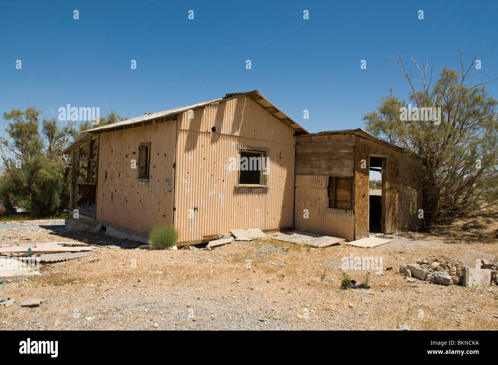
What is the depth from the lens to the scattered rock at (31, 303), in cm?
465.6
